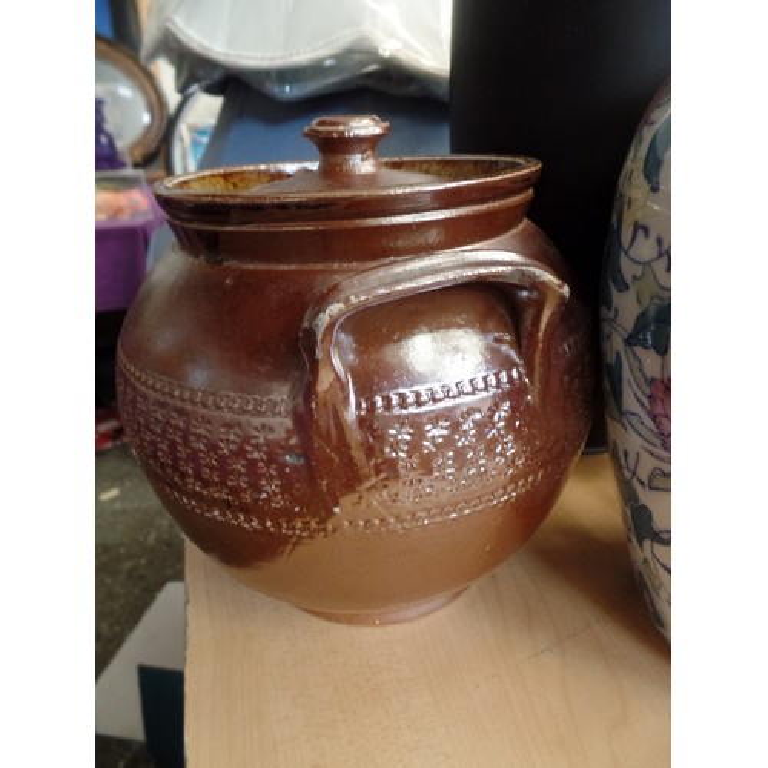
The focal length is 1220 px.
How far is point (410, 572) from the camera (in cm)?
56.1
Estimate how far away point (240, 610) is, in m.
0.661
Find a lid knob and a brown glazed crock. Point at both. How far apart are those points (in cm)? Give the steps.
Lid knob: pixel (346, 145), depth ~ 57.5 cm
Brown glazed crock: pixel (358, 370), depth ~ 51.4 cm
Difference across the image ~ 10.8 cm
Depth difference = 57.5 - 51.4 = 6.1 cm
Straight-line distance = sqrt(difference across the image**2 + depth difference**2) = sqrt(10.8**2 + 6.1**2) = 12.4 cm
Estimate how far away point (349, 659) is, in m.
0.623
